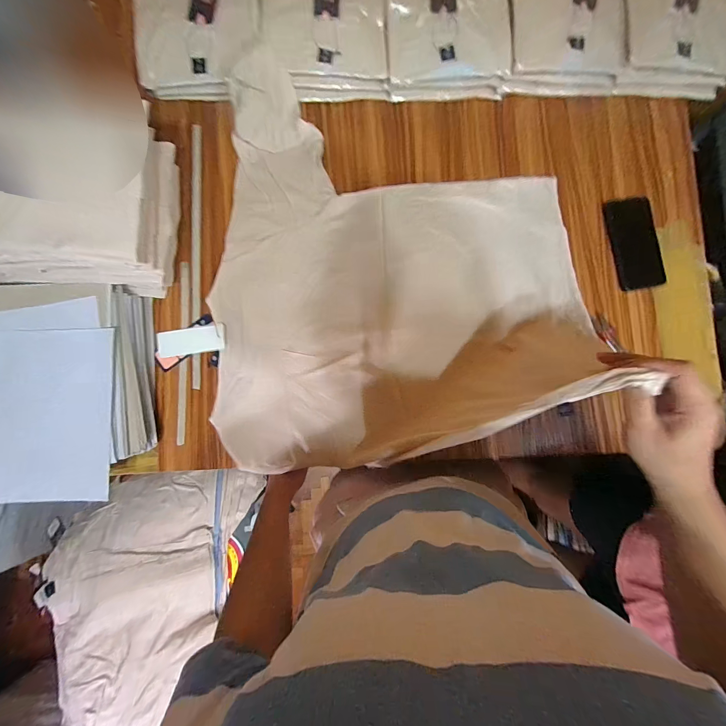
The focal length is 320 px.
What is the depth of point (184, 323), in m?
0.56
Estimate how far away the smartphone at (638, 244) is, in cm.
57.8
